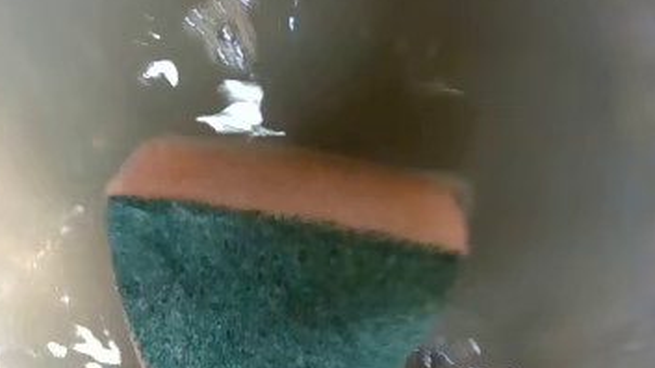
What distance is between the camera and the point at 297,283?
0.296 feet

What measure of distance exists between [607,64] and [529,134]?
1.5 cm

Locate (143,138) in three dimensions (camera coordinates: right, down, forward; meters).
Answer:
(-0.033, -0.008, 0.104)

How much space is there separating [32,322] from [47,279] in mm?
11

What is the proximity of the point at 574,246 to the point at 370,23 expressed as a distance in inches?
2.07

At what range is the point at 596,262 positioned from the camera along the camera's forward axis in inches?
4.43

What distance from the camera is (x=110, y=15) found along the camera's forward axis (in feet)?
0.32

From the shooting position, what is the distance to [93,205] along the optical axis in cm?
10.8

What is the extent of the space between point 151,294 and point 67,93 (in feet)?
0.13

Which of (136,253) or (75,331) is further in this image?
(75,331)

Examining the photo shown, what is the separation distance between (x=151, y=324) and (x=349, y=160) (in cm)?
4.3

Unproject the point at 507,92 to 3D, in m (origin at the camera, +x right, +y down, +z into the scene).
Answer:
(0.028, -0.014, 0.102)

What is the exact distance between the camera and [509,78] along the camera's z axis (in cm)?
10.1

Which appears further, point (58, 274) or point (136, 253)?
point (58, 274)

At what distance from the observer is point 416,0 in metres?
0.10

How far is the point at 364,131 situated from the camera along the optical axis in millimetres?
104

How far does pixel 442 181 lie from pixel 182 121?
4.6 cm

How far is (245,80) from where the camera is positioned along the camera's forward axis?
10.1 centimetres

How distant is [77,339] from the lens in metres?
0.12

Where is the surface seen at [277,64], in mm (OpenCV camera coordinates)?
(-9, -19, 100)
